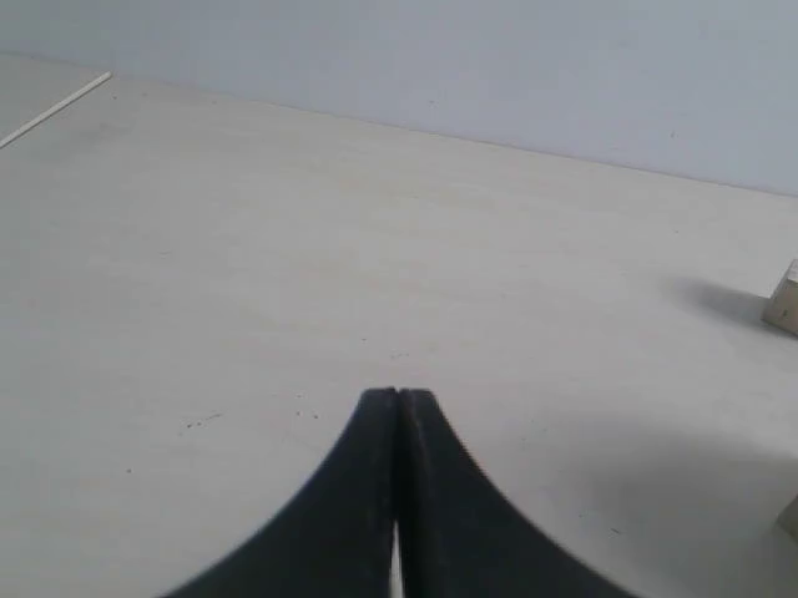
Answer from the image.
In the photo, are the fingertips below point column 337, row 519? No.
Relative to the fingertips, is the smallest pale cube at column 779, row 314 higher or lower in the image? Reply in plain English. In the image, the smallest pale cube at column 779, row 314 appears higher than the fingertips.
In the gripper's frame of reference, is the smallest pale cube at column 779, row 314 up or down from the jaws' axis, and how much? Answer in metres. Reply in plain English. The up/down move of the end effector in its own frame that lines it up with the smallest pale cube at column 779, row 314 is 0.117 m down.
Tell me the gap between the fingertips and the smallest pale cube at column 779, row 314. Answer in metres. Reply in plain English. The gap between the jaw tips and the smallest pale cube at column 779, row 314 is about 0.435 m.
